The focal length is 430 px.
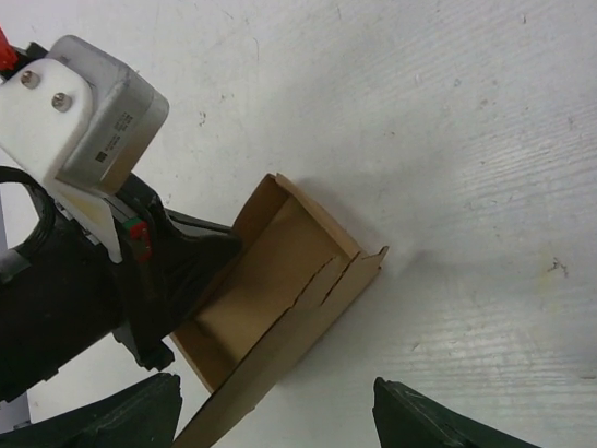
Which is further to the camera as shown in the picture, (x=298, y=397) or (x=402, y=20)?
(x=298, y=397)

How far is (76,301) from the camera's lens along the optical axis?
174 mm

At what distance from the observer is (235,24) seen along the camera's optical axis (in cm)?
30.9

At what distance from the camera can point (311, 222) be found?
10.45 inches

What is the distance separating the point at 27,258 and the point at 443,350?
0.205 meters

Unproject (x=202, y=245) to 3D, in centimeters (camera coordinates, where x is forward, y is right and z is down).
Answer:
(23.7, -5.4, 1.2)

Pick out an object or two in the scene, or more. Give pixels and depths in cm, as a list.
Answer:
- box (262, 281): 28.2 cm

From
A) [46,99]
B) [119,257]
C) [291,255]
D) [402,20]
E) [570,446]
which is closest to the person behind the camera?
[46,99]

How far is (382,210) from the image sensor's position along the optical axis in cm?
24.7

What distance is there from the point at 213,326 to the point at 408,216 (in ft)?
0.498

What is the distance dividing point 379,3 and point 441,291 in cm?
15.9

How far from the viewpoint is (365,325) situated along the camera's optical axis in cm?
25.9

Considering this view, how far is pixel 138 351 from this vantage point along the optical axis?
0.202 metres

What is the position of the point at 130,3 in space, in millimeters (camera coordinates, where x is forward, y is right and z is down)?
(387, -155, -203)

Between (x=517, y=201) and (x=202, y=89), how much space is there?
0.241 metres

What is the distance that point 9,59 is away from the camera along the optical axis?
13.2cm

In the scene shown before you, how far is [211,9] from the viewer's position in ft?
1.060

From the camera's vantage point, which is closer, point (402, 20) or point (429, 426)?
point (429, 426)
